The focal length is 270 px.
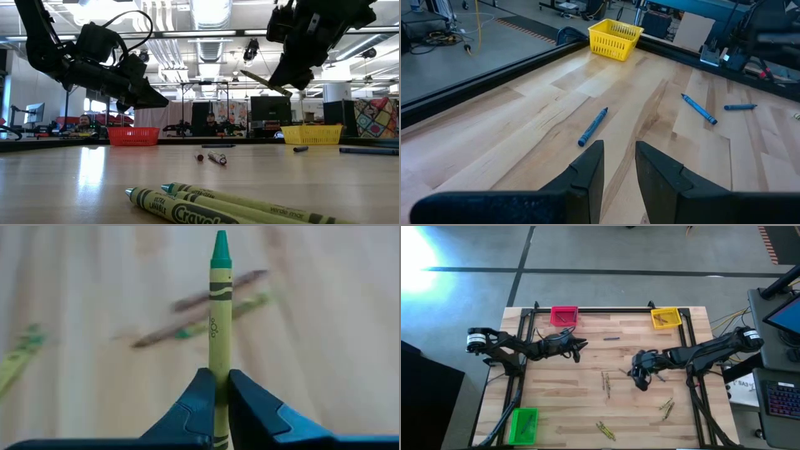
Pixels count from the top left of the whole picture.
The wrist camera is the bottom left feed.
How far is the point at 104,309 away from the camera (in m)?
0.287

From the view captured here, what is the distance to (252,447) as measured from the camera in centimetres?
7.2

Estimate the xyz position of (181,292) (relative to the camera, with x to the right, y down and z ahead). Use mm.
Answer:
(-18, -45, 268)

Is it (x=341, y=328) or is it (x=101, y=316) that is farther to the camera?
(x=101, y=316)

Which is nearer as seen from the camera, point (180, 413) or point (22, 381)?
point (180, 413)

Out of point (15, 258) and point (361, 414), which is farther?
point (15, 258)

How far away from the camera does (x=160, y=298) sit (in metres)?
0.271

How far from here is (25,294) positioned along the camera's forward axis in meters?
0.332

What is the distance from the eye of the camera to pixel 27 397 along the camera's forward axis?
0.272 meters

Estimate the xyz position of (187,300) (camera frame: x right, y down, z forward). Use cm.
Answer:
(-1.2, -3.6, 26.2)

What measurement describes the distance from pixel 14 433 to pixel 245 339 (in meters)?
0.237

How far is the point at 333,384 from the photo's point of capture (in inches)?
7.74

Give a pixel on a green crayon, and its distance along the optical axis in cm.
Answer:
[219, 306], 9.6 cm

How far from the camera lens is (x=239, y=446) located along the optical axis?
83mm

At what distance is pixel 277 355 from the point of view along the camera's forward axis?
0.710 feet

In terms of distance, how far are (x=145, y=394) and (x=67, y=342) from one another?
11.1 cm

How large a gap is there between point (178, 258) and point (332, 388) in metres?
0.192

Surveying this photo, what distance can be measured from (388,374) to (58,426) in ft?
0.906
